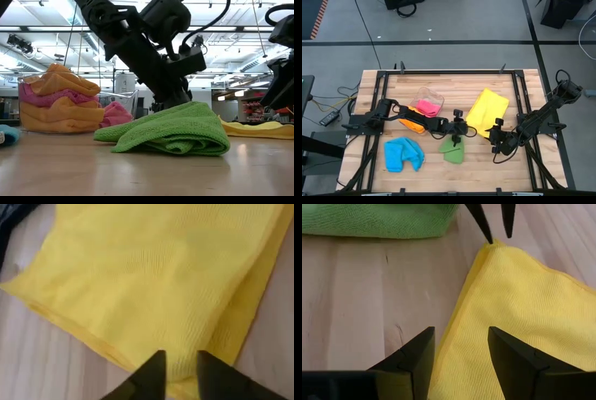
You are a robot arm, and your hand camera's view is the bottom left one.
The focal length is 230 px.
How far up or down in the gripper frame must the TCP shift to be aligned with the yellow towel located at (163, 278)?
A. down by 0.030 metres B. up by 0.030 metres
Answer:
B
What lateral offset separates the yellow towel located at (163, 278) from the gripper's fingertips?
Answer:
left by 0.011 metres
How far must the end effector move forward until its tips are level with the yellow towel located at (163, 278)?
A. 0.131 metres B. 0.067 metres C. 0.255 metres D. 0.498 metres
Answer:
B
